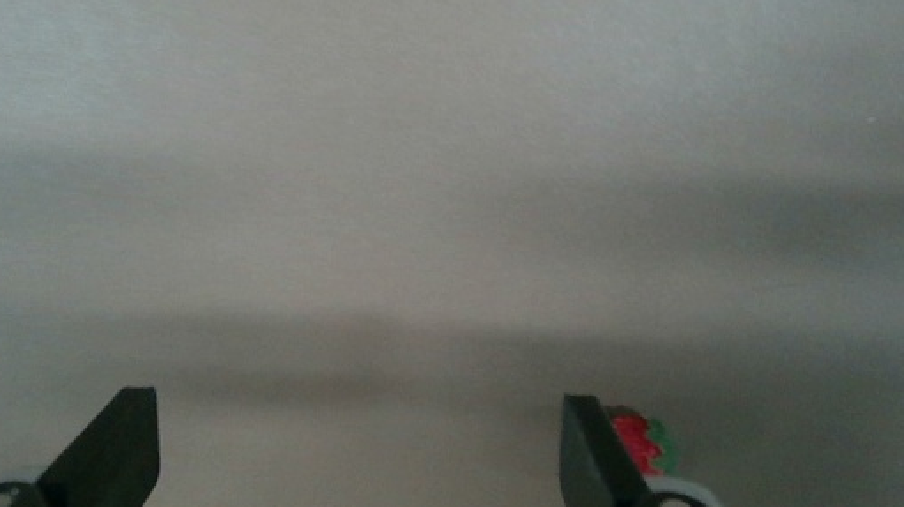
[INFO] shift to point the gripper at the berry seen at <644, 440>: Right: 10.1 cm; down: 4.7 cm
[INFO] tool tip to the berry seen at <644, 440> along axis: 8.9 cm
